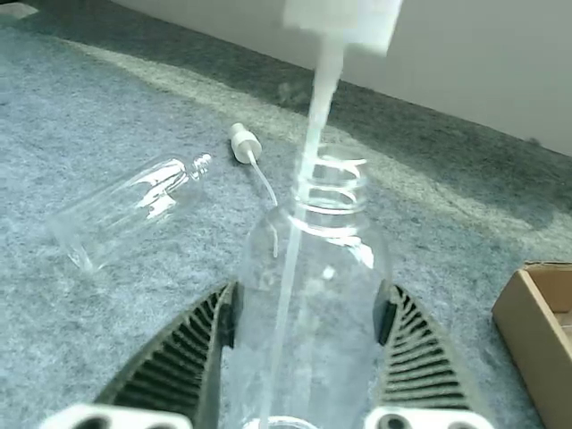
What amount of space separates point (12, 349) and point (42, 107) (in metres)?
0.253

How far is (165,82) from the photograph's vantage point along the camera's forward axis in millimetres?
431

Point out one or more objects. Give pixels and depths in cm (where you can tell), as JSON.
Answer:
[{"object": "upright bottle", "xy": [313, 250], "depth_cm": 11.4}, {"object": "thin dip tube", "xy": [308, 180]}]

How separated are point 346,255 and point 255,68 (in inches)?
16.27

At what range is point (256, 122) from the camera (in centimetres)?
38.8

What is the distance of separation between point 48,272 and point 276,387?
0.601 ft

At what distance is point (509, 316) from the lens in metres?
0.226

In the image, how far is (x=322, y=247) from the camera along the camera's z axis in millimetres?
114

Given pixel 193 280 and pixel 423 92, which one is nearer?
pixel 193 280

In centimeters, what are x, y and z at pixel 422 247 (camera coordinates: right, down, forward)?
(8.9, 2.3, 28.5)

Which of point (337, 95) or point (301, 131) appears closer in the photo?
point (301, 131)

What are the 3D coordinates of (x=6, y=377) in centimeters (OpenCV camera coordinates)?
(-14.0, 7.8, 19.3)

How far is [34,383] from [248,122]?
0.886ft

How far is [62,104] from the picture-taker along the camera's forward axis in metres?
0.379

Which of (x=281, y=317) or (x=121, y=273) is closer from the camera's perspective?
(x=281, y=317)

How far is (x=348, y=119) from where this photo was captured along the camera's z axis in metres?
0.409

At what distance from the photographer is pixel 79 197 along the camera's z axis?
0.289 m

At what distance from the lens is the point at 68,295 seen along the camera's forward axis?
230 millimetres
